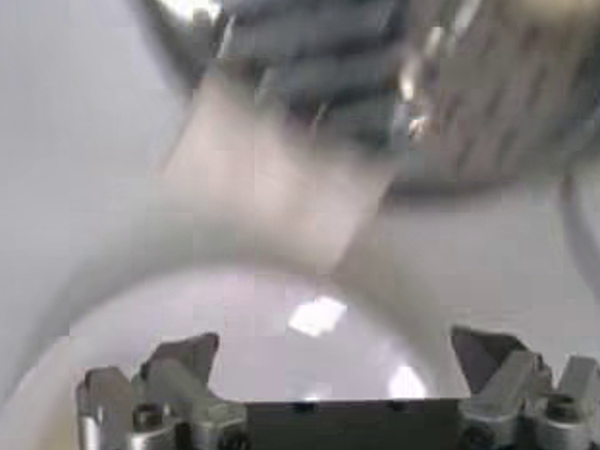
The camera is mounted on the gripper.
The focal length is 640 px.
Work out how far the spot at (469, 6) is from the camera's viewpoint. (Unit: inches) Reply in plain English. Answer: The spot at (469, 6) lies at roughly 12.0 in from the camera.
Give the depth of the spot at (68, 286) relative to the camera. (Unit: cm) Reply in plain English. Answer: Relative to the camera, the spot at (68, 286) sits at a depth of 43.8 cm.
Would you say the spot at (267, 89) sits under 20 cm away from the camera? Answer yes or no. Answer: no
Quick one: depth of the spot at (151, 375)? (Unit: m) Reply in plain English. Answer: From the lens, the spot at (151, 375) is about 0.175 m away.
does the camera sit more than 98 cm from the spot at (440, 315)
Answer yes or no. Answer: no
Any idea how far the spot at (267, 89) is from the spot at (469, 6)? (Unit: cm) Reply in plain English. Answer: The real-world distance between the spot at (267, 89) and the spot at (469, 6) is approximately 10.7 cm.
